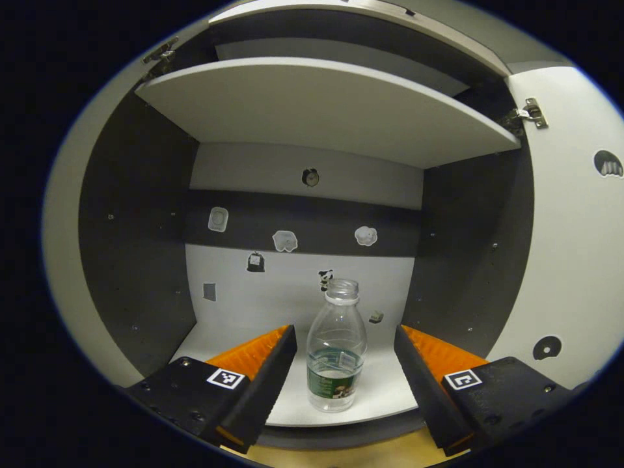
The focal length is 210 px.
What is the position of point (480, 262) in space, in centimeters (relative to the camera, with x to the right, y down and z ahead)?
(23.6, 4.7, 22.0)

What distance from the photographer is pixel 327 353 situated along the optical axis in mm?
159

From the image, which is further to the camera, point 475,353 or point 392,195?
point 392,195

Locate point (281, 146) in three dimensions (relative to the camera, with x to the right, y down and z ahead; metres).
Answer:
(-0.060, -0.176, 0.341)

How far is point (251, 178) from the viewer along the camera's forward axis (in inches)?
13.59

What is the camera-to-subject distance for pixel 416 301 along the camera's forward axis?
358mm

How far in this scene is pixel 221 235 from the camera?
355 millimetres

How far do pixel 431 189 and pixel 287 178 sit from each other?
11.05 inches

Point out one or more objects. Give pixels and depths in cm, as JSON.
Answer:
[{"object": "back panel", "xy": [296, 299], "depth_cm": 37.5}]

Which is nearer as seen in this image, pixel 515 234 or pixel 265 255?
pixel 515 234

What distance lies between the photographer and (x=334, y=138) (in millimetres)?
299

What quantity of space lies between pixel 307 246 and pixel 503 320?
0.336 meters

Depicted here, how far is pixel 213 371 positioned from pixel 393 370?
31.8 centimetres

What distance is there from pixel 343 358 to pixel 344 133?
1.067 ft

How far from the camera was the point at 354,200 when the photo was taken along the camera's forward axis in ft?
1.188

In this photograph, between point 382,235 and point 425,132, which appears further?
point 382,235

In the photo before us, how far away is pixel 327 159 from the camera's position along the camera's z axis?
350mm

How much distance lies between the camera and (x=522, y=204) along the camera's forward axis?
6.00 inches
